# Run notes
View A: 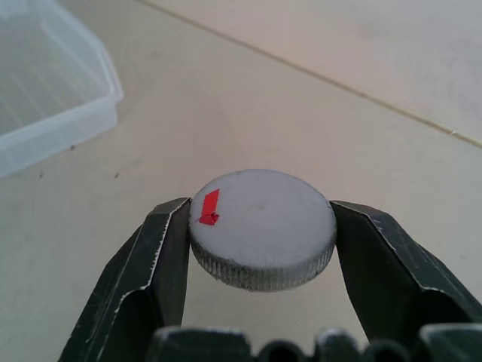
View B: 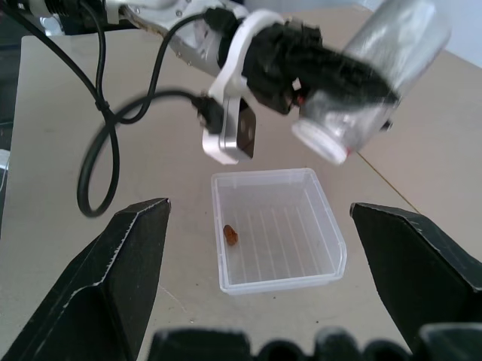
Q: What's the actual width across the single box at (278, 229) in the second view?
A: 4.2 inches
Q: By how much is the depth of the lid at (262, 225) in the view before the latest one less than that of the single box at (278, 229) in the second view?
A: 8.0 inches
